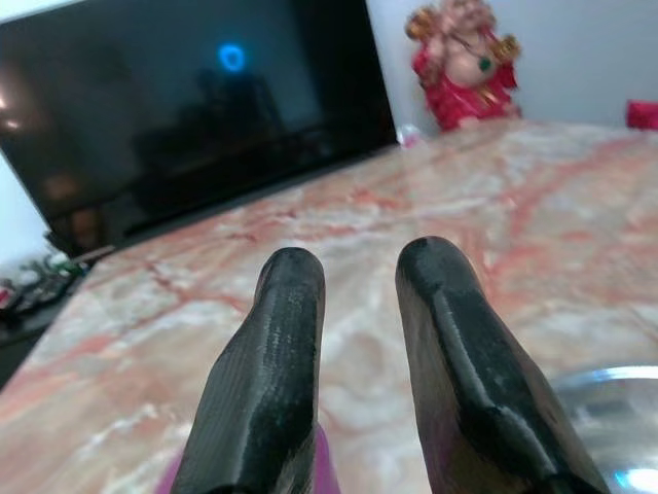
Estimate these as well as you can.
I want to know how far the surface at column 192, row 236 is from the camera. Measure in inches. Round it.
30 in
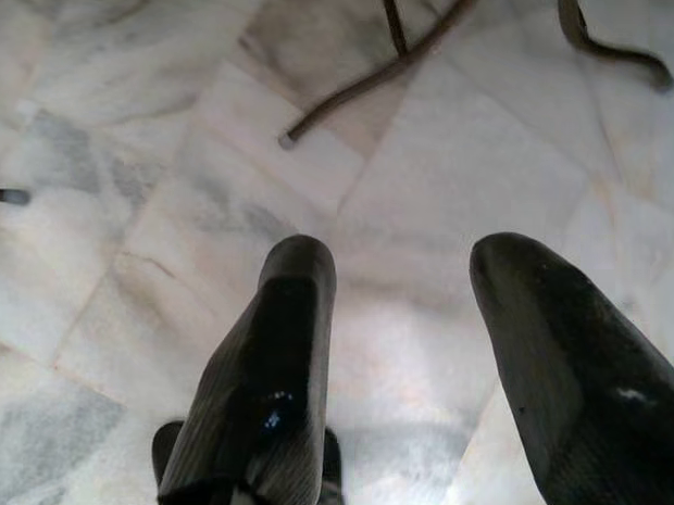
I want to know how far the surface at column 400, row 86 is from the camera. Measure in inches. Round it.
29 in
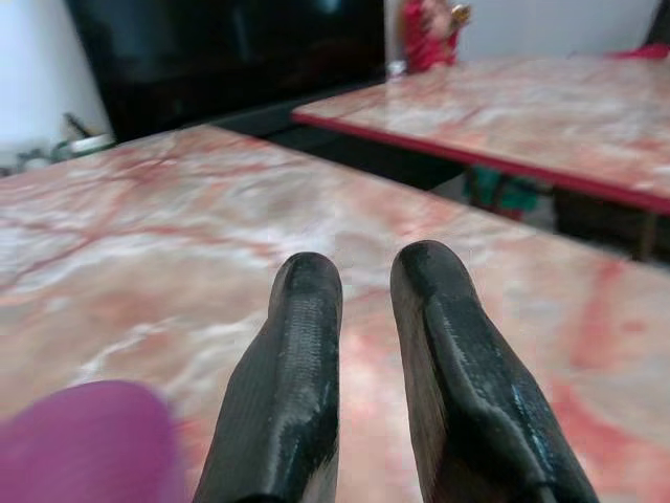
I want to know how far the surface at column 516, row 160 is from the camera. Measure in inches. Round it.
22 in
